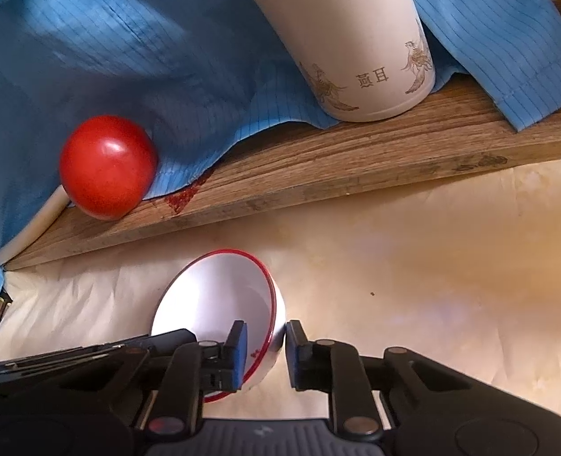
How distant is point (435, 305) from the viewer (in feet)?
0.497

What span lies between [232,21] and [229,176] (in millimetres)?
96

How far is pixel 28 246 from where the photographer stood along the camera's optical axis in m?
0.327

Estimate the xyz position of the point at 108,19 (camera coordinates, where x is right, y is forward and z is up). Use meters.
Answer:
(-0.099, 0.149, 0.126)

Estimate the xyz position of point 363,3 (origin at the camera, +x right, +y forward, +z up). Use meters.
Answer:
(0.033, 0.105, 0.088)

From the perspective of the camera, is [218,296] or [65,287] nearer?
[218,296]

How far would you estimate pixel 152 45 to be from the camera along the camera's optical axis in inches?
6.70

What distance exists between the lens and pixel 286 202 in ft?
0.540

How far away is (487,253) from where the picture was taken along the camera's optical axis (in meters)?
0.128

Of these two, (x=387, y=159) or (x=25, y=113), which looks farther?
(x=25, y=113)

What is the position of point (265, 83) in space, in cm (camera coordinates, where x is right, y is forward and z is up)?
(-0.8, 18.8, 8.8)

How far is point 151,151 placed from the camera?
0.686 ft

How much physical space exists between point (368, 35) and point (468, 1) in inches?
2.66

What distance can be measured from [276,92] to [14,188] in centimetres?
34.1

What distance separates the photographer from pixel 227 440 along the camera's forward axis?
48 millimetres

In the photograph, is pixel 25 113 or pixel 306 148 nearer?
pixel 306 148

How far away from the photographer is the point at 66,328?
299 mm

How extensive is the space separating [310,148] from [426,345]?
113 mm

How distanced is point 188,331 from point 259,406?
2.28 inches

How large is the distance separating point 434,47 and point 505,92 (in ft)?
0.145

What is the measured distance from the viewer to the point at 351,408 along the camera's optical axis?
0.059m

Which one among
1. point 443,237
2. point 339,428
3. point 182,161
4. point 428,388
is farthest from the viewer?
point 182,161

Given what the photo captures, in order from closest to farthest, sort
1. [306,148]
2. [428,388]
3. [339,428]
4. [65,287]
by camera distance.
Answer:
[339,428] → [428,388] → [306,148] → [65,287]
